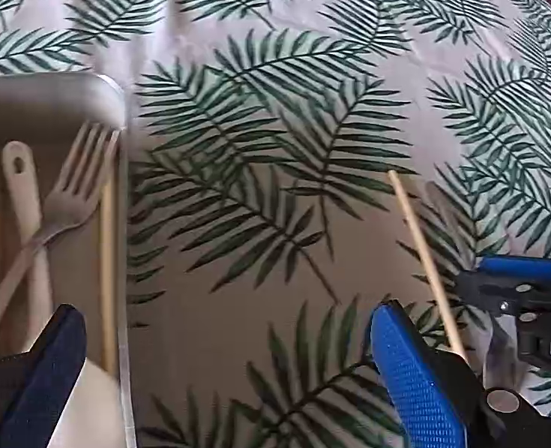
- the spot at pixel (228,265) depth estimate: 22.1 centimetres
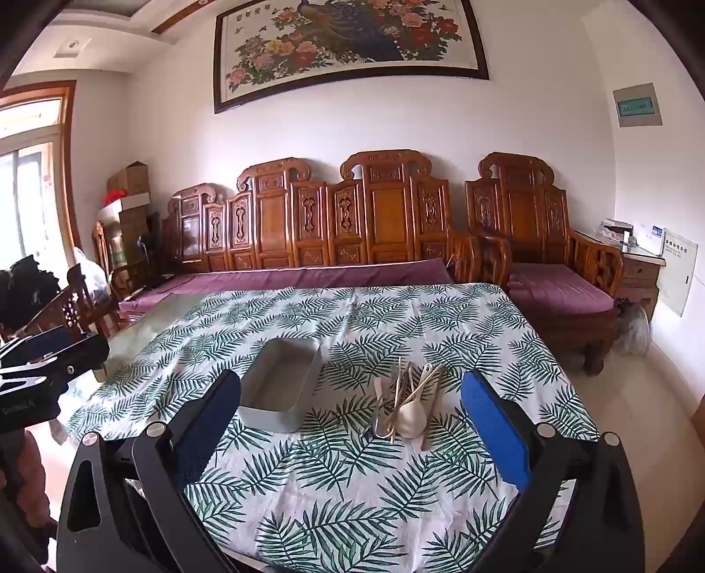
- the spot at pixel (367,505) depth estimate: 27.1 centimetres
